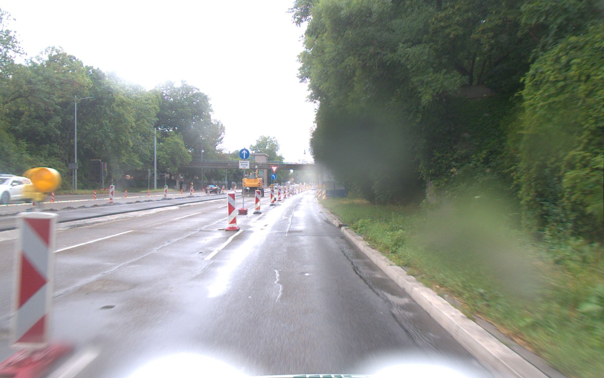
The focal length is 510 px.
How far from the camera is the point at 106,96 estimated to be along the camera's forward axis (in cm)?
5821

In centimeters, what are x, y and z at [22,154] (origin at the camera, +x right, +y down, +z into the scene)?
(-2437, -255, 4353)

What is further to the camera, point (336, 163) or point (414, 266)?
point (336, 163)

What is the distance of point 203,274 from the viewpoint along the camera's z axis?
28.7 ft

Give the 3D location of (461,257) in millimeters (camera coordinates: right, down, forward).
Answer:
(2502, 1103, 8252)

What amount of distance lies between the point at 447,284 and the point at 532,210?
4.90m

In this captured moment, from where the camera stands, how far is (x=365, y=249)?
12.3m

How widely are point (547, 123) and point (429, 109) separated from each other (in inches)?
219

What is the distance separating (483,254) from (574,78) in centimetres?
437

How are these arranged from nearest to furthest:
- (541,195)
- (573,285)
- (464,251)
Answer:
(573,285) → (464,251) → (541,195)

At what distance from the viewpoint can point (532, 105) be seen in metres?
11.2

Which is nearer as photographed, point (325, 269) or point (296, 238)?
point (325, 269)

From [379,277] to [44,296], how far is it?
18.3ft

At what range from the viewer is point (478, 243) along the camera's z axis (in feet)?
29.5

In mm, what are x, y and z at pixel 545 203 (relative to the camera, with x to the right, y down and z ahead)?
(5051, 351, 10753)

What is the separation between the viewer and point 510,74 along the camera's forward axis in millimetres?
15019

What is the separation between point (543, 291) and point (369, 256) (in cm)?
566

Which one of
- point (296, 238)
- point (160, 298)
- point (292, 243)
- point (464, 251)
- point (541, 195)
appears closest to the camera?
point (160, 298)

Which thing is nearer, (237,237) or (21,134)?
(237,237)

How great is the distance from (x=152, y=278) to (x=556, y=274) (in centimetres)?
600

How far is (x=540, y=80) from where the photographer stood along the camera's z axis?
1110 centimetres

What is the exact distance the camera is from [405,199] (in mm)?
28938

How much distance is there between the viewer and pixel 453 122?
16057mm
